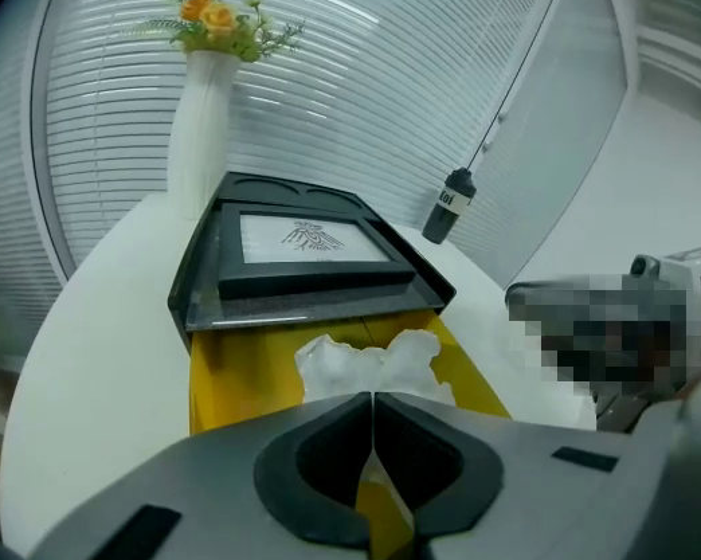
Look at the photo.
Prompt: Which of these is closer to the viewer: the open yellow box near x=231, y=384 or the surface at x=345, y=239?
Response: The open yellow box near x=231, y=384.

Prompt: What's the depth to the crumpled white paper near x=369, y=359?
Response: 12.0 centimetres.

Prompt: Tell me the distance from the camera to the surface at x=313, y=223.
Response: 19.6 centimetres.

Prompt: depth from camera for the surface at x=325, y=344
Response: 12.8 centimetres.

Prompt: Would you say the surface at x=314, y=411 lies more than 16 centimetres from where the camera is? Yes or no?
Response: No.

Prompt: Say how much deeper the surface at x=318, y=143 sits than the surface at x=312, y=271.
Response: 25.5 centimetres.

